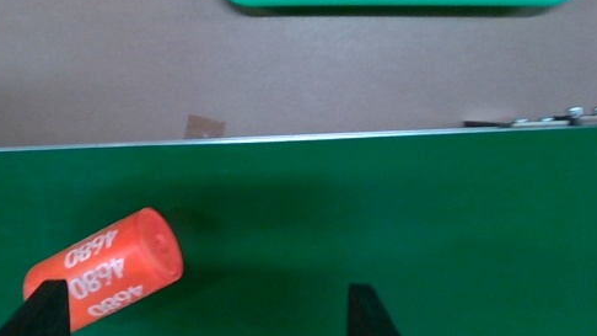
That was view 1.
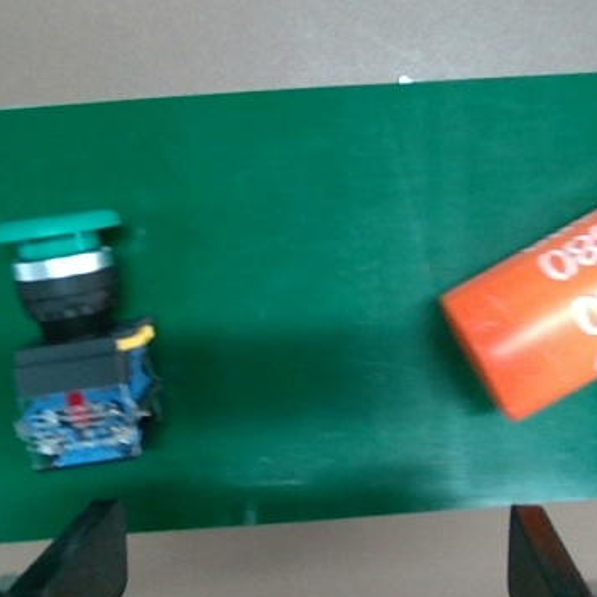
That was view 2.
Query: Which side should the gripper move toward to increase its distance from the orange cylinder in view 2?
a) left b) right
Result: a
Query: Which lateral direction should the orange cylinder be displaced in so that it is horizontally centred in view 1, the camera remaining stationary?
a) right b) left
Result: a
